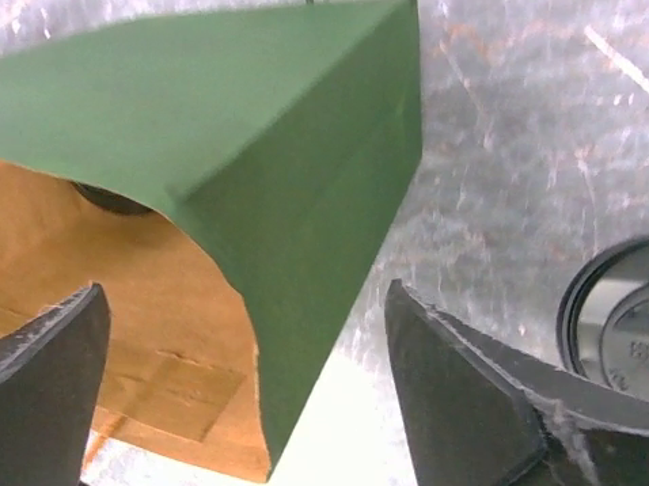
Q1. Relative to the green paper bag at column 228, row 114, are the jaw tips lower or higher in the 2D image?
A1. lower

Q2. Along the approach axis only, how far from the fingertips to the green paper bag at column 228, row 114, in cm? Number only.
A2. 7.7

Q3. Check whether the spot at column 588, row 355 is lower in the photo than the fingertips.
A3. yes

